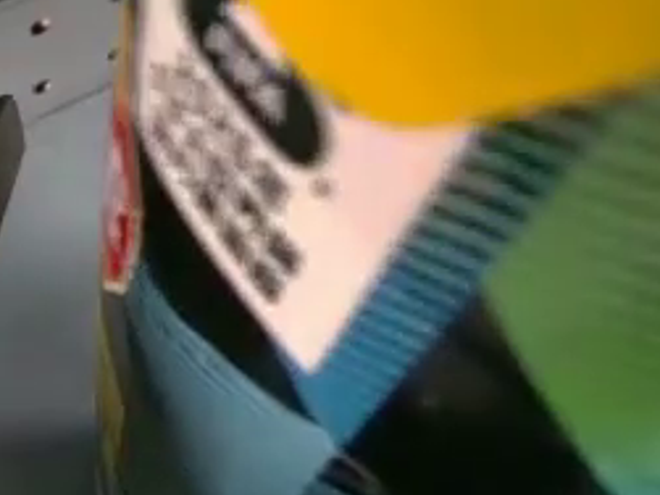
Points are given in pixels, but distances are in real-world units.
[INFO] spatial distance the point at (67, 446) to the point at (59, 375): 0.017m
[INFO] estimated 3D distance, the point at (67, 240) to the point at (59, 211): 0.009m
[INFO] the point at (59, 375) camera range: 0.213m
